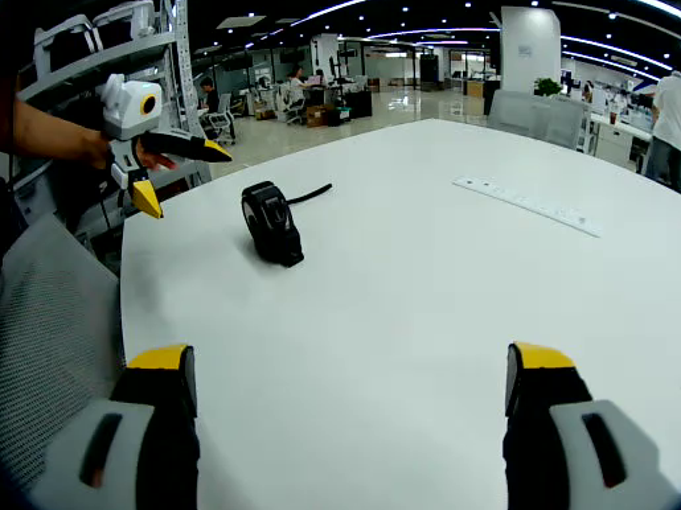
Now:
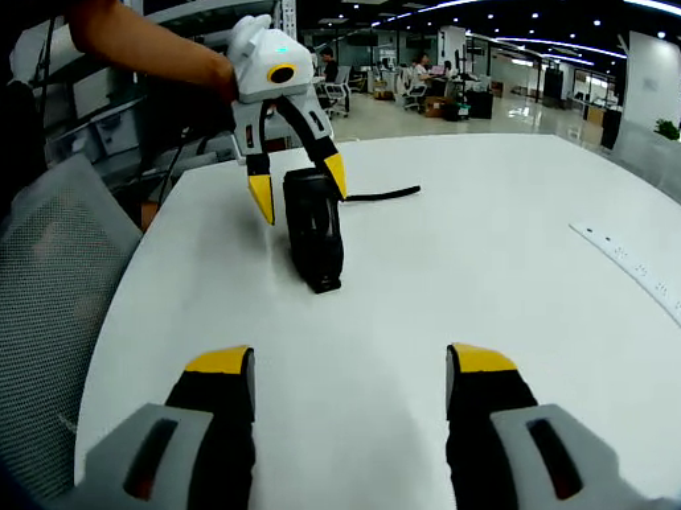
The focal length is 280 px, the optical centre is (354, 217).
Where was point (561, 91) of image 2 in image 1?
[438, 74]
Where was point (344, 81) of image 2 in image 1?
[226, 108]
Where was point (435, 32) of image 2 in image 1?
[308, 42]
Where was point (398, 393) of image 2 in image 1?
[371, 303]
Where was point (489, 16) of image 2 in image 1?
[360, 18]
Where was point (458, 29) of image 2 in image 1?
[330, 36]
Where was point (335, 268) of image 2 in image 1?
[297, 246]
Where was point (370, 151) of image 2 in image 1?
[281, 166]
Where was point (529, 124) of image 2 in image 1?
[411, 112]
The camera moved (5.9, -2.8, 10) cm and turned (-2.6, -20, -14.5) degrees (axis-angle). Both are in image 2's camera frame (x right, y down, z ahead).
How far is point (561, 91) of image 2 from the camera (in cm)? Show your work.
In image 1: (438, 74)
Lens distortion: too large to triangulate
Estimated depth ≈ 462.7 cm
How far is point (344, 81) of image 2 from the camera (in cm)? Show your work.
In image 1: (226, 108)
Lens distortion: too large to triangulate
Estimated depth ≈ 436.9 cm
